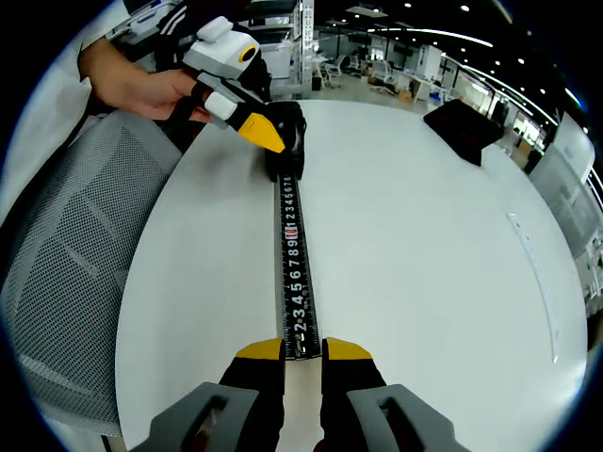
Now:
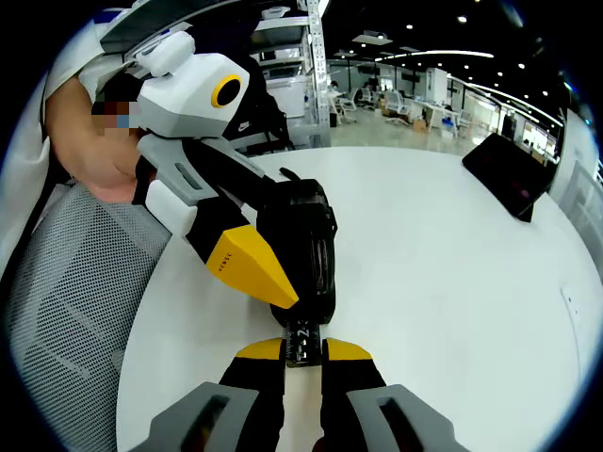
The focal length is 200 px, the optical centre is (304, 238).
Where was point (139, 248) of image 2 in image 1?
[157, 164]
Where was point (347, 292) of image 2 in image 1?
[314, 173]
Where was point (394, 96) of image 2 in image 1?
[382, 66]
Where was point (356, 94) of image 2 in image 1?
[343, 61]
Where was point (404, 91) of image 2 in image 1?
[394, 63]
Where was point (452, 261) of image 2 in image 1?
[393, 167]
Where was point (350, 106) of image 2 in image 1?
[335, 72]
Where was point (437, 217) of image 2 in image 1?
[386, 145]
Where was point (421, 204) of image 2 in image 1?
[375, 137]
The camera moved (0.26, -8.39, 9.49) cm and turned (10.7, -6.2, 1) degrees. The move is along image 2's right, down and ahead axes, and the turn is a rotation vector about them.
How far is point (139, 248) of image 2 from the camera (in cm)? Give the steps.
Same point in image 1: (157, 164)
Lens distortion: too large to triangulate
Estimated depth ≈ 19.9 cm
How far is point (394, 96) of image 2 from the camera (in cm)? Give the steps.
Same point in image 1: (382, 66)
Lens distortion: too large to triangulate
Estimated depth ≈ 334.7 cm
